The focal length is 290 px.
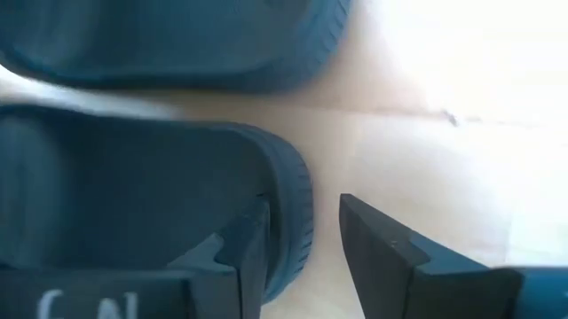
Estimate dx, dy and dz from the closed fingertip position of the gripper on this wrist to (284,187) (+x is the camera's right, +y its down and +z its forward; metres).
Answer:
(-0.010, -0.008, 0.005)

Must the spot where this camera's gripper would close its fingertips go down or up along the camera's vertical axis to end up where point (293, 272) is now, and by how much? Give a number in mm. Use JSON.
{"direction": "down", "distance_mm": 28}

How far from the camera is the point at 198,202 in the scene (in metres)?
0.135

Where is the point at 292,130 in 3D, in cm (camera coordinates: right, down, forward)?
(0.4, -1.3, 12.8)

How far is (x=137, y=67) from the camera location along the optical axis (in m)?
0.141

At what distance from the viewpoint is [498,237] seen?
95 mm

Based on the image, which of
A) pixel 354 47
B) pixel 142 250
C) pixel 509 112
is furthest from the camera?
pixel 142 250

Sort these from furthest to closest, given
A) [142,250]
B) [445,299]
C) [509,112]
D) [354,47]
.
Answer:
[142,250]
[354,47]
[509,112]
[445,299]

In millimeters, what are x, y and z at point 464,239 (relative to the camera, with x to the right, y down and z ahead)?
(62, 27, 99)

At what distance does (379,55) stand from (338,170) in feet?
0.158

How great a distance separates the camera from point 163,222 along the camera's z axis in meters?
0.142

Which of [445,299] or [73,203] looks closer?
[445,299]

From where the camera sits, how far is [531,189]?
0.091 metres

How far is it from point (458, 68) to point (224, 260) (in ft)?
0.326

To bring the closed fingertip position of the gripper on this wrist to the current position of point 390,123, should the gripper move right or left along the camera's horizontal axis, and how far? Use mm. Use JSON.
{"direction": "right", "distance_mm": 30}

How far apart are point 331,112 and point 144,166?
9.7cm

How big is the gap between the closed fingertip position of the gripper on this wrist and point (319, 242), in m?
0.021

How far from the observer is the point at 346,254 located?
9.8cm

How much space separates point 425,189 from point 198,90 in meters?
0.114

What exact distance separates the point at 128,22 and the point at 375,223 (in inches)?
5.97

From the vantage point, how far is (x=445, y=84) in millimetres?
102

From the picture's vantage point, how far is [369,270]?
79 millimetres

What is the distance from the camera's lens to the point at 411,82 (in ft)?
0.352

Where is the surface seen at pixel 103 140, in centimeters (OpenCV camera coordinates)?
(-9.8, -1.1, 15.6)

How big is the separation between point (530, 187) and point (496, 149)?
15 mm

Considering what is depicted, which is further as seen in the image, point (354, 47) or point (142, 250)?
point (142, 250)

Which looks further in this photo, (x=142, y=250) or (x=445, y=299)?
(x=142, y=250)
